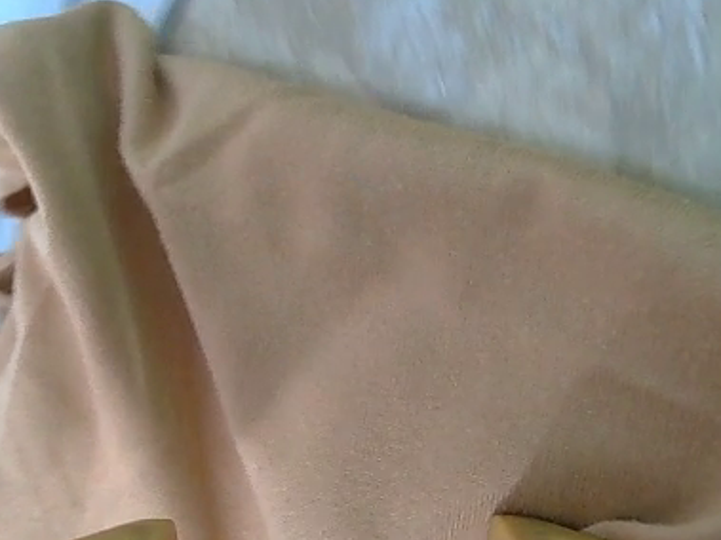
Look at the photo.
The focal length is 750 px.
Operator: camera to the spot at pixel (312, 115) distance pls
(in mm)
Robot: roughly 98 millimetres
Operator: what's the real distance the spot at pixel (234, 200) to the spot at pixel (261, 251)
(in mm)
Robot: roughly 8 millimetres
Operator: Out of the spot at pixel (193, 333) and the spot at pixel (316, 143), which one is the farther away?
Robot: the spot at pixel (193, 333)
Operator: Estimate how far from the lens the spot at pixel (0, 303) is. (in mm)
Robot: roughly 167 millimetres
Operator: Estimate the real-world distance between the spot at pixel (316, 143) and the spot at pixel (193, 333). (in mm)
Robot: roughly 46 millimetres
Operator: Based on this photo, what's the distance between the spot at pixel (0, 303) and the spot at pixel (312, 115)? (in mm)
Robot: roughly 106 millimetres
